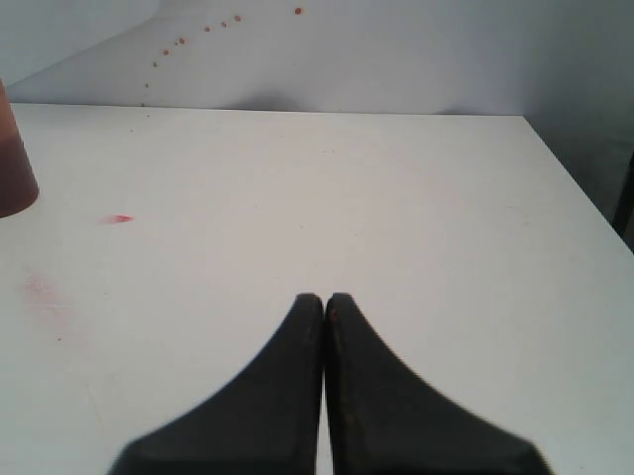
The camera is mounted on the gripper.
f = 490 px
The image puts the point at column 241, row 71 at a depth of 27.6 inches.
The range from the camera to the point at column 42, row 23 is 26.2 inches.
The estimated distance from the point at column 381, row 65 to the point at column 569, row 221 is 13.2 inches.
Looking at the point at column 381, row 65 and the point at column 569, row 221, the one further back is the point at column 381, row 65.
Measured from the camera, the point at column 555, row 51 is 26.0 inches away.
